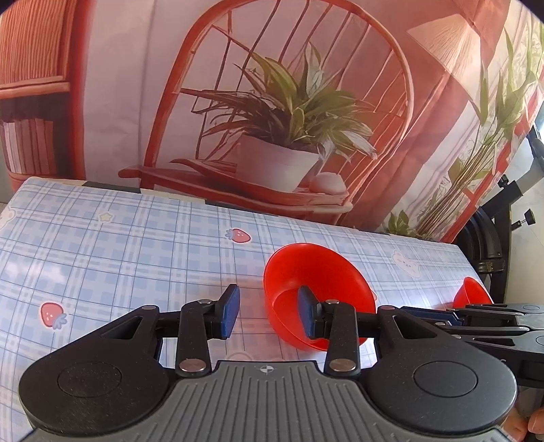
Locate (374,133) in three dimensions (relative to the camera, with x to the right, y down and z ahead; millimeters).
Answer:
(175, -160, 373)

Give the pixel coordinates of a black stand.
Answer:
(493, 238)

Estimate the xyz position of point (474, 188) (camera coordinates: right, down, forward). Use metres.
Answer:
(0.554, -0.115, 0.515)

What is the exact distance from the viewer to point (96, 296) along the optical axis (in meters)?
0.173

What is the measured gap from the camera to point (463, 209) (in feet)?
1.843

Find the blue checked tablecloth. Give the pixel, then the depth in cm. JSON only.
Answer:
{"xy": [136, 245], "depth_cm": 22.4}

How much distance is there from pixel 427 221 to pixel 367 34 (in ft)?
1.639

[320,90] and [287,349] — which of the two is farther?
[320,90]

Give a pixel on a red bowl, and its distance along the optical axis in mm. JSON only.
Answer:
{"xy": [316, 282], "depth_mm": 242}

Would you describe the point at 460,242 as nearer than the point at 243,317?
No

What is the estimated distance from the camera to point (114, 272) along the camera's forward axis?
0.641ft

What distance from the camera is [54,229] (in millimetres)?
193

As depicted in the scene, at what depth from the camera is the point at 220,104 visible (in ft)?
0.972

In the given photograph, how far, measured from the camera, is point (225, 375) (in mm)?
56

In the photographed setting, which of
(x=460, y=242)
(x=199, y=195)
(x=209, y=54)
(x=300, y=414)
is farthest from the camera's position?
(x=460, y=242)

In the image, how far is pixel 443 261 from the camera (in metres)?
0.423

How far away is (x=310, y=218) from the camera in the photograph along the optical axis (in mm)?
488

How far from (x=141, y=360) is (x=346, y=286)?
7.98 inches

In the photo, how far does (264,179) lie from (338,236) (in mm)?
143

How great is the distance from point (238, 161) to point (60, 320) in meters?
0.308
